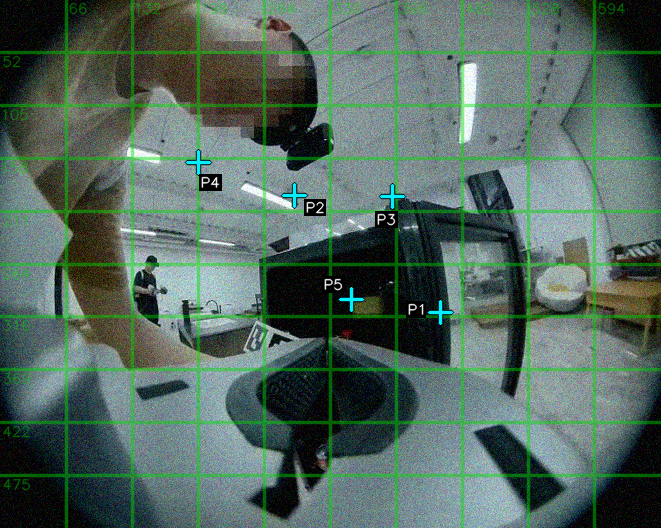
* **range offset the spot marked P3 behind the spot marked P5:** 2.88 m
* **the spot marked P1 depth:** 0.15 m
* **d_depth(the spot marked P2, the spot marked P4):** 1.42 m
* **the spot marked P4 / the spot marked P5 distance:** 3.02 m
